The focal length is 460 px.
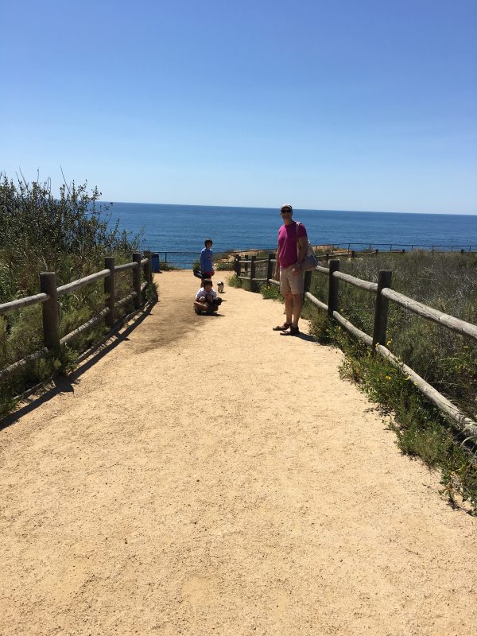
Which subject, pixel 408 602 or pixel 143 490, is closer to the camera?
pixel 408 602

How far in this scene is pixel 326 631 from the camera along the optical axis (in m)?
2.27

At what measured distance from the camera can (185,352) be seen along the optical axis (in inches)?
273

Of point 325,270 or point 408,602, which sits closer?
point 408,602

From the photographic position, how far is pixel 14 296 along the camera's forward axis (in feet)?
23.5

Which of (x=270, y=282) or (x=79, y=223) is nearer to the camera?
(x=79, y=223)

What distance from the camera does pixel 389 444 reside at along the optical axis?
13.5 ft

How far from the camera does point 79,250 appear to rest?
9.31m

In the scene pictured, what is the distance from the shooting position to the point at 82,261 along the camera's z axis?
349 inches

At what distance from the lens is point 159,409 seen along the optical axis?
4836 millimetres

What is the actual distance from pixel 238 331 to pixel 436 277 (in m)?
4.92

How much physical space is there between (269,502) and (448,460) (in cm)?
148

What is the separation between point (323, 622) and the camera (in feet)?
7.63

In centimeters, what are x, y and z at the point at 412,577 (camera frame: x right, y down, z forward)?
(98, 146, 260)

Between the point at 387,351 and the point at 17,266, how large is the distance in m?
6.12

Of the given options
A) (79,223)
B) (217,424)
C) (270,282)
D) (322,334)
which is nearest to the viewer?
(217,424)

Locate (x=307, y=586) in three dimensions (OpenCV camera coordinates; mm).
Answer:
(376, 1468, 2537)

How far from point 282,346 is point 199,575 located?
491 centimetres

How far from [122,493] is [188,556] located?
2.81 feet

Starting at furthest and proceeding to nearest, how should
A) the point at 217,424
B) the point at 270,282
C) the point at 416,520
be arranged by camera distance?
1. the point at 270,282
2. the point at 217,424
3. the point at 416,520

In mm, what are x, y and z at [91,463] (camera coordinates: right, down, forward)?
(-1200, 1187, 3793)

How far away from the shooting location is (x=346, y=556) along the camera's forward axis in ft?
9.07

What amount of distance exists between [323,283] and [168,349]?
4541mm
